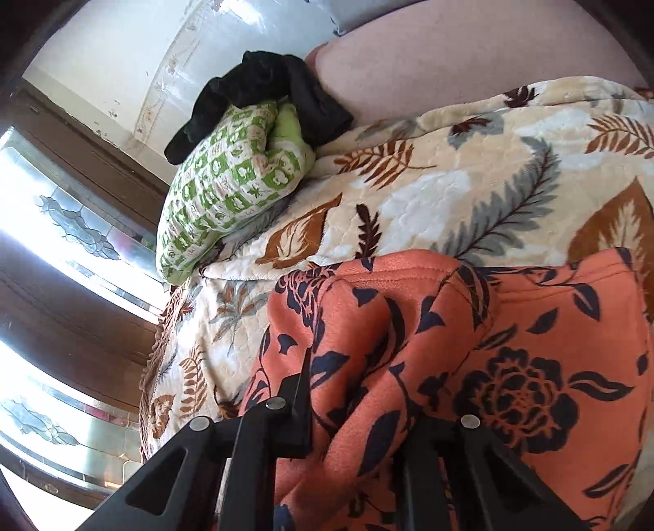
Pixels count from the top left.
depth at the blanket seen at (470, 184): 8.3 inches
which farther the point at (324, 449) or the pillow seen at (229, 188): The pillow seen at (229, 188)
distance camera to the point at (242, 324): 13.9 inches
